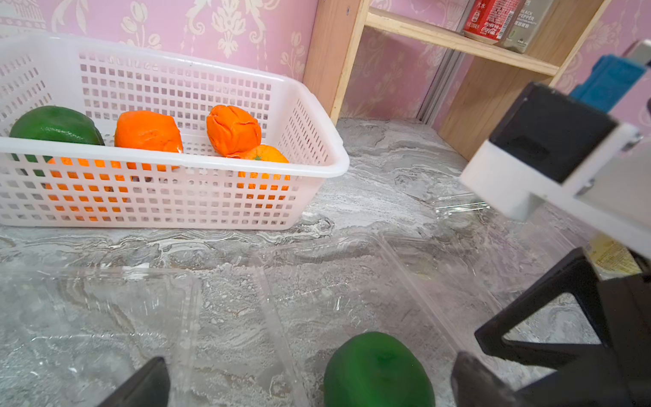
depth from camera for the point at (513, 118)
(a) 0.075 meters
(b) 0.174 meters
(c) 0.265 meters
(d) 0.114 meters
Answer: (d)
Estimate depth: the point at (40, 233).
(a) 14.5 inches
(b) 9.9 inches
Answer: (b)
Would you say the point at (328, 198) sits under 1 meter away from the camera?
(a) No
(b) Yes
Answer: (b)
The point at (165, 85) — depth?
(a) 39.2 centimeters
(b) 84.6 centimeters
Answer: (a)
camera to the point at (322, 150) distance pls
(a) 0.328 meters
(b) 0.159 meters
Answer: (a)
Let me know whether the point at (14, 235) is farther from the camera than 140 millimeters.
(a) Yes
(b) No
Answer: (a)
